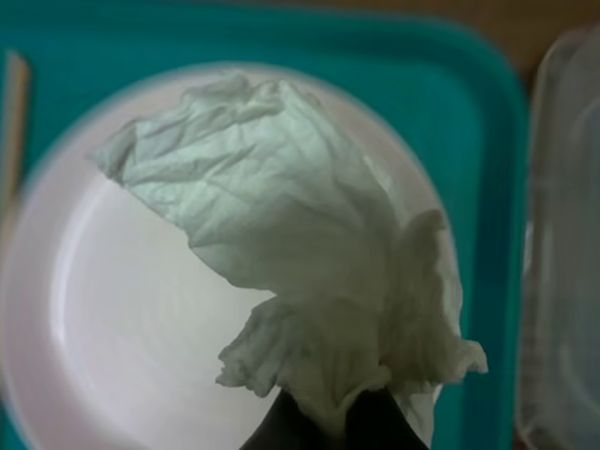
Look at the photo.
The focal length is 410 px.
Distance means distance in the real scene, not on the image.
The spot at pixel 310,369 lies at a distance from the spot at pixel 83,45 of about 20.1 centimeters.
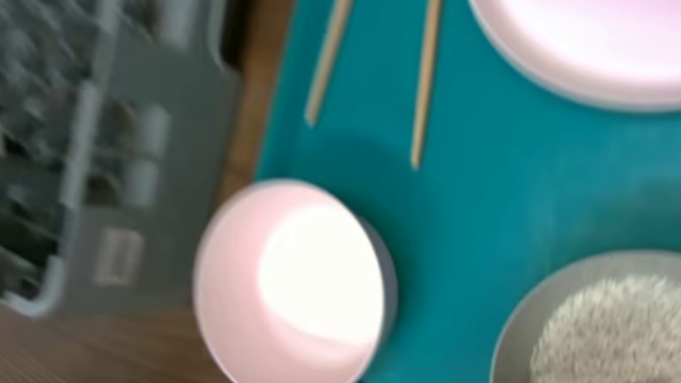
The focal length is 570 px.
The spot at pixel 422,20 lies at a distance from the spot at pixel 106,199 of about 20.4 centimeters.
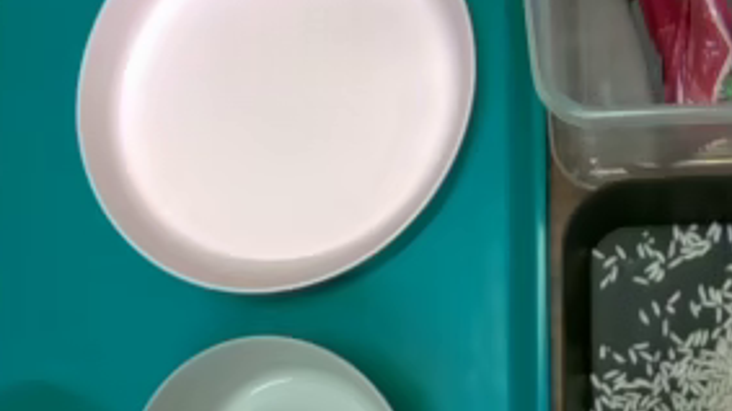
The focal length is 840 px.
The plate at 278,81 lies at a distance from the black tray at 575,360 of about 18.3 centimeters.
